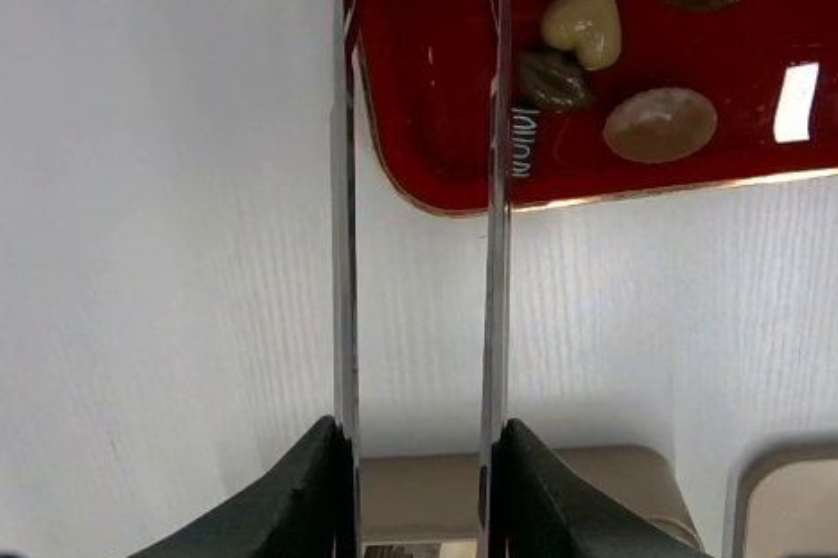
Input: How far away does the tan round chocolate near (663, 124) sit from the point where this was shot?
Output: Looks like 24.2 centimetres.
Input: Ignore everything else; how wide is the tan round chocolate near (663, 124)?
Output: Probably around 2.4 centimetres.
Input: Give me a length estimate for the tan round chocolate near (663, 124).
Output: Maybe 3.8 centimetres.
